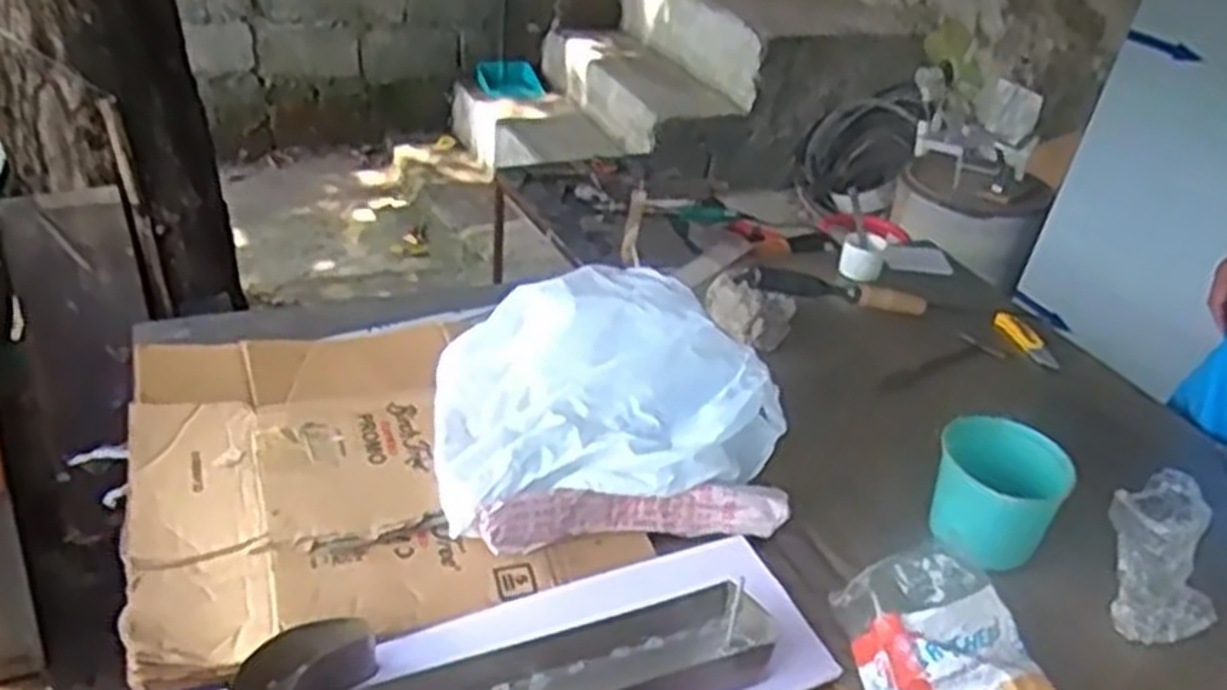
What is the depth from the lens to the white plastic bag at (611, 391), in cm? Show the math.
Opposite edges: (434, 421), (787, 421)
Physical size across the view ~ 35.7 cm
Size in the image = 787 - 434 = 353 px
Focal length ~ 1030 px
Distance = focal length * physical size / size in the image = 1030 * 35.7 / 353 = 104.2 cm
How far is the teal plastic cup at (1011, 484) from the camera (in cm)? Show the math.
Opposite edges: (1001, 416), (1001, 571)
Physical size across the view ~ 15.1 cm
Size in the image = 571 - 416 = 155 px
Distance = focal length * physical size / size in the image = 1030 * 15.1 / 155 = 100.3 cm
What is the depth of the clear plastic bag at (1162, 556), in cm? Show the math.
Opposite edges: (1163, 468), (1172, 642)
Physical size across the view ~ 16.4 cm
Size in the image = sqrt((1172 - 1163)**2 + (642 - 468)**2) = 174 px
Distance = focal length * physical size / size in the image = 1030 * 16.4 / 174 = 97.1 cm
